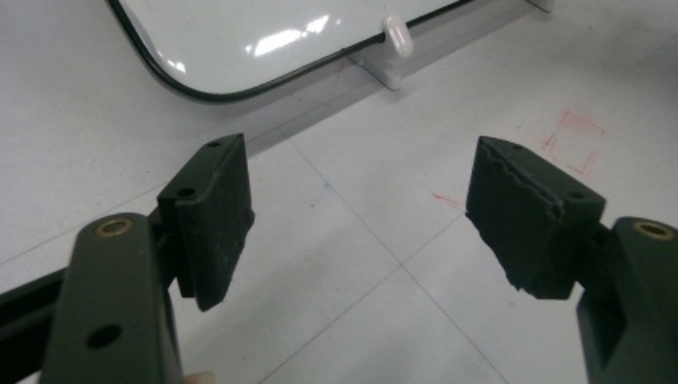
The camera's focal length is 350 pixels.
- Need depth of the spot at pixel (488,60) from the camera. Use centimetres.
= 23.0
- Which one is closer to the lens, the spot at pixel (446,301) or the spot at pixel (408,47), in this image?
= spot at pixel (446,301)
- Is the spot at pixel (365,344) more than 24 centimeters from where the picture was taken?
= no
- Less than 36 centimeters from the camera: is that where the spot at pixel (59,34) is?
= yes
